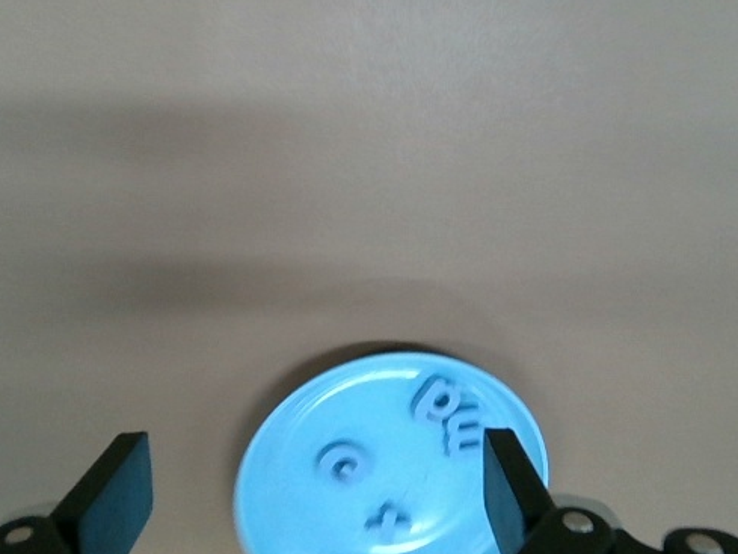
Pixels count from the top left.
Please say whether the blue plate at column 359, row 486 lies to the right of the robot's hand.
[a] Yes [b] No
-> a
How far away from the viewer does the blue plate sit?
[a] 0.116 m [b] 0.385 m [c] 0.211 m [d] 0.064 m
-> b
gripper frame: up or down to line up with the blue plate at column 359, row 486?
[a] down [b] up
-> a
